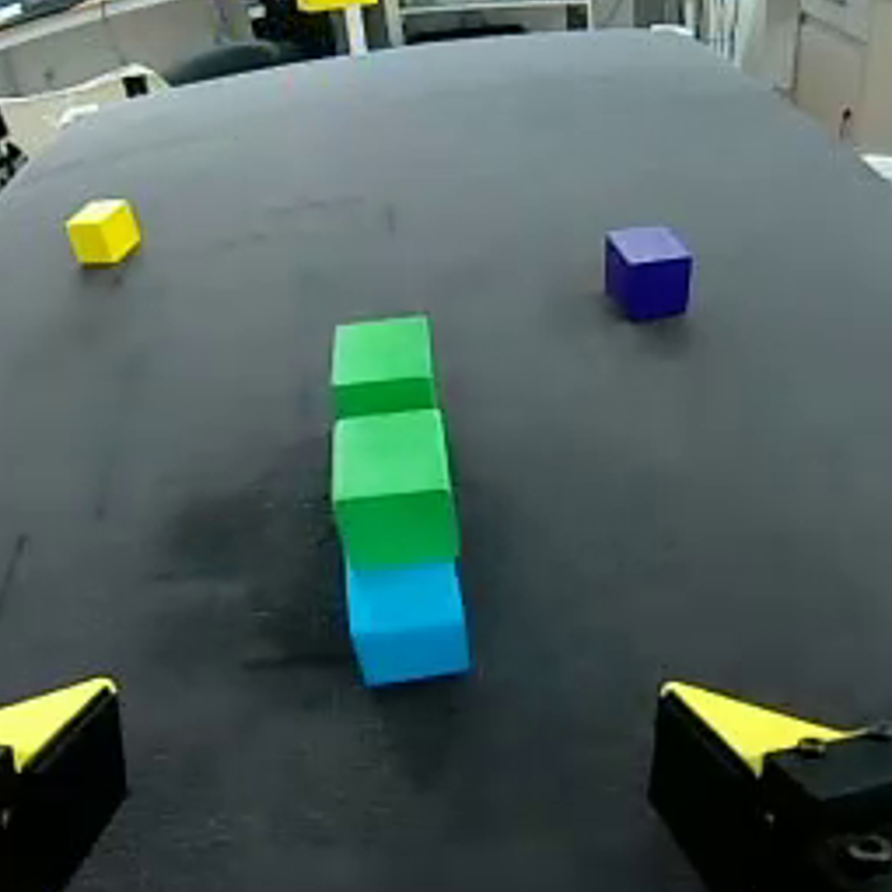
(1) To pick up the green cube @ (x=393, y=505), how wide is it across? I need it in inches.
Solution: Best guess: 1.1 in.
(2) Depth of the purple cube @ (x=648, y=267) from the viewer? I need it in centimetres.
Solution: It's 29.7 cm away.
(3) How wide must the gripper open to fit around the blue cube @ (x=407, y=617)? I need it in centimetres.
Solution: About 3.0 cm across.
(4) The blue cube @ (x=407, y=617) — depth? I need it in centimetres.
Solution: It's 19.0 cm away.
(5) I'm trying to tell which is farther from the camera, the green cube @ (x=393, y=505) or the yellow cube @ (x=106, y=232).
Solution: The more distant is the yellow cube.
